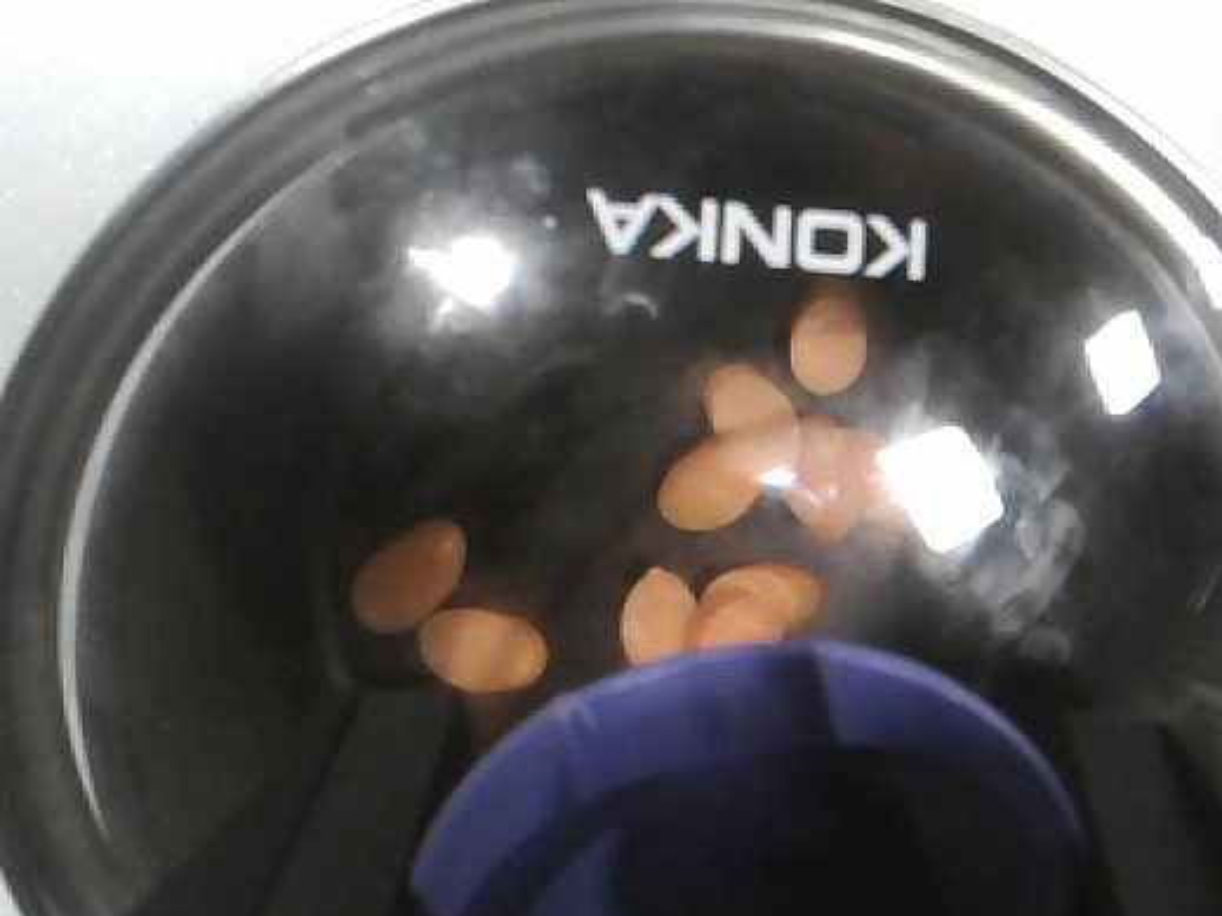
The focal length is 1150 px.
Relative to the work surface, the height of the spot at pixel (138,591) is 8.5 cm.
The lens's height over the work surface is 25.2 cm.
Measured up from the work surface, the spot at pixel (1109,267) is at 9.5 cm.
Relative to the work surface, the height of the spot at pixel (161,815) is 9.3 cm.
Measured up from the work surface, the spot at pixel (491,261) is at 8.5 cm.
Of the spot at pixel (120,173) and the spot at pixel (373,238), the spot at pixel (373,238) is higher.
